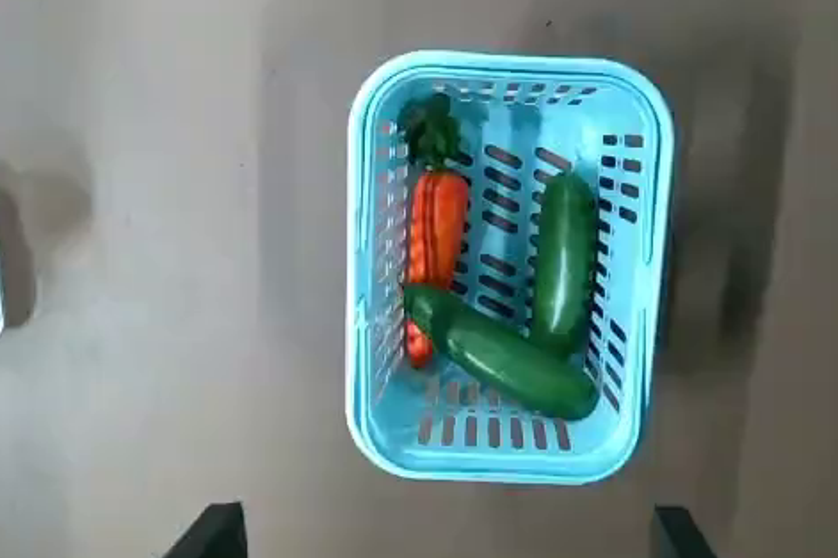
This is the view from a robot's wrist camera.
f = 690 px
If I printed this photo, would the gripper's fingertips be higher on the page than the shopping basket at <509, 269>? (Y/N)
N
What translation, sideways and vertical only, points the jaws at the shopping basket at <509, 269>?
2.2cm right, 0.7cm up
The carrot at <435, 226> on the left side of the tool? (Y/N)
Y
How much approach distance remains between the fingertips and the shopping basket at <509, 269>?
about 43.2cm
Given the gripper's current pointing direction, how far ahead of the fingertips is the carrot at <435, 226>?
about 39.0cm
